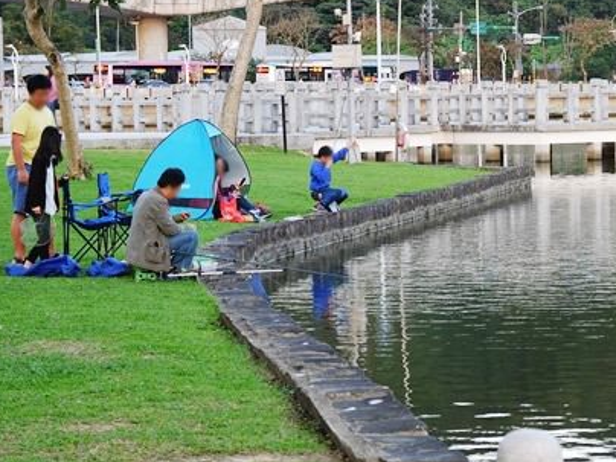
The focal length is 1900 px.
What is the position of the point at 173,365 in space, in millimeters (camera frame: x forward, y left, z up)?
(12718, 899, -894)

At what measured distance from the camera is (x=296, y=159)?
40298 mm

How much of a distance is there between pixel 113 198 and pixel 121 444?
10007 millimetres

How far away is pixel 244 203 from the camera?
2570 centimetres

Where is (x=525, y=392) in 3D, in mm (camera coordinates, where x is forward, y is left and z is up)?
(14620, -1672, -1244)

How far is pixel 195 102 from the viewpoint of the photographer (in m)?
45.4

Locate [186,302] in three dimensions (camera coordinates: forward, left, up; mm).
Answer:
(16191, 1028, -608)

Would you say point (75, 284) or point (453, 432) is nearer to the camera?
point (453, 432)

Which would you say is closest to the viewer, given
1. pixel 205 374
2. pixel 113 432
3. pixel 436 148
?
pixel 113 432

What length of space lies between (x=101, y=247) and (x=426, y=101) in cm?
3323

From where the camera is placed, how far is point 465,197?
114ft

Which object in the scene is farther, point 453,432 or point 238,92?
point 238,92

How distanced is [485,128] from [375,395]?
42025mm

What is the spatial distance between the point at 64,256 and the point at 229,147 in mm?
9079

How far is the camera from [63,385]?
11734mm

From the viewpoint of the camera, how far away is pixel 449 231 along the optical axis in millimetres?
30014

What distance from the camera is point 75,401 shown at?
1115 cm

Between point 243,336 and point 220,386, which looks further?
point 243,336

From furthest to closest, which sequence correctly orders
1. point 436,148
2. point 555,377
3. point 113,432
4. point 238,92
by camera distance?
point 436,148 > point 238,92 > point 555,377 > point 113,432

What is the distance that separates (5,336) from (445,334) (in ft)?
18.0

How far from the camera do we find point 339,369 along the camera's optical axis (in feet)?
39.9

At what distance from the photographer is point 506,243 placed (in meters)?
27.9

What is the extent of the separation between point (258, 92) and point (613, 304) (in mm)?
26341
